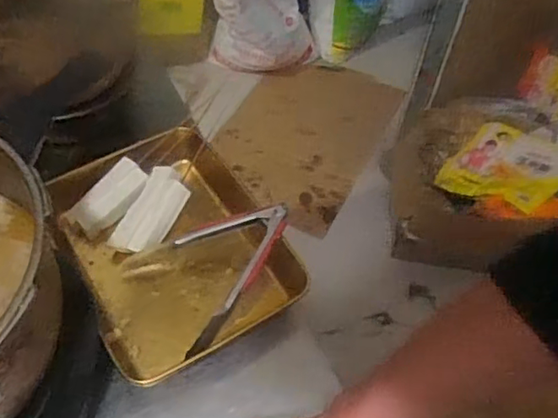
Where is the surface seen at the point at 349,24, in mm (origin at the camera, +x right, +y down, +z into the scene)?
(259, -689, 2189)

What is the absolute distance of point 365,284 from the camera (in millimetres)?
1726

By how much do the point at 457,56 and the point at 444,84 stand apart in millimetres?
84

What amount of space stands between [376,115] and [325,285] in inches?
30.49

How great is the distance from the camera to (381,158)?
2.019 meters

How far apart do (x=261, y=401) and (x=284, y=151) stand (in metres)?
1.385

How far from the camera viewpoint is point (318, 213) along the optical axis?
185.1 cm

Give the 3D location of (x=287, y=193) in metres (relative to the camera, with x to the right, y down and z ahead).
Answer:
(0.027, -0.051, 1.924)

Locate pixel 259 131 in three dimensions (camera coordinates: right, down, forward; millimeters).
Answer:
(-69, -274, 2047)

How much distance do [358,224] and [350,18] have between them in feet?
2.762

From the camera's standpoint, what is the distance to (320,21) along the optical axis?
84.92 inches

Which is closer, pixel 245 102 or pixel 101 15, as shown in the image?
pixel 101 15

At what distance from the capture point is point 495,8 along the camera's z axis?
1526mm

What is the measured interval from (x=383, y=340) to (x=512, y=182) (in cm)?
54.8

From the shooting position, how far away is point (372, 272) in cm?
174.7

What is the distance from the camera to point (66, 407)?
0.631 m

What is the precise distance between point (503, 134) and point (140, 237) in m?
1.252

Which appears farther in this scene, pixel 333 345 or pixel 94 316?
pixel 333 345

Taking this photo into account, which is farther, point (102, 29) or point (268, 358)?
point (102, 29)

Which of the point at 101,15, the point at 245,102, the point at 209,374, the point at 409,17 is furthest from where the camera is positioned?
the point at 409,17

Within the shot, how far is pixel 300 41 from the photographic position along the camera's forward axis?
2.147 meters

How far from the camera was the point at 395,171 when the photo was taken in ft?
5.514

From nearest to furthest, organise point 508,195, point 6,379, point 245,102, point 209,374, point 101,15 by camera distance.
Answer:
point 6,379, point 209,374, point 508,195, point 101,15, point 245,102
